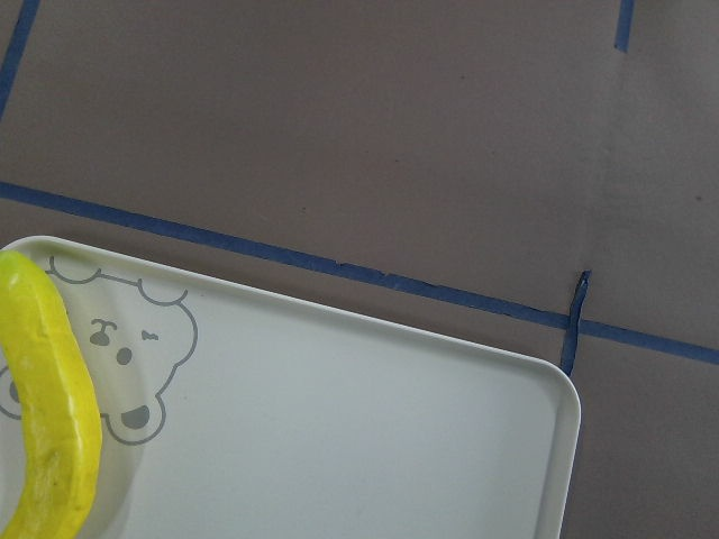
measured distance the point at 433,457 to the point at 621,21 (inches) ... 13.5
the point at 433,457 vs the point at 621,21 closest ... point at 433,457
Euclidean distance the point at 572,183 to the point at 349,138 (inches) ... 6.3
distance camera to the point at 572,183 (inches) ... 14.5
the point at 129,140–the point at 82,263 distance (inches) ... 3.3
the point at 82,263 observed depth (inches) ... 12.8
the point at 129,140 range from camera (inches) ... 13.4
